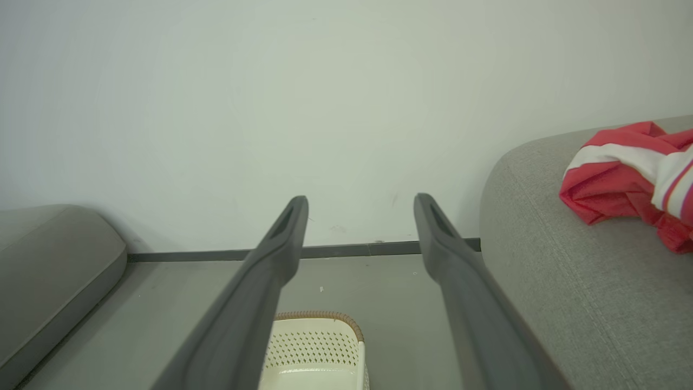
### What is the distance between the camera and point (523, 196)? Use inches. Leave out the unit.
13.7

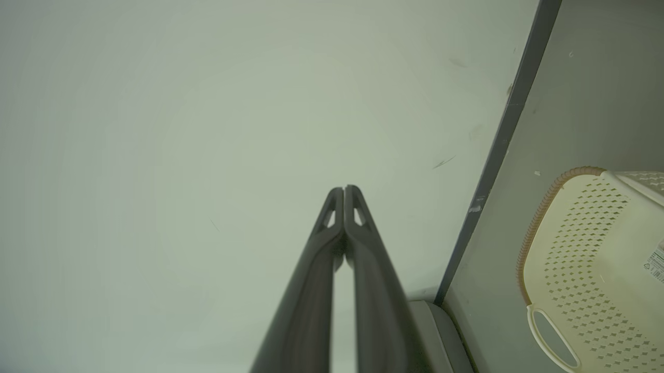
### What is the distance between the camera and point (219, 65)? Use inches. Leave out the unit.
17.1

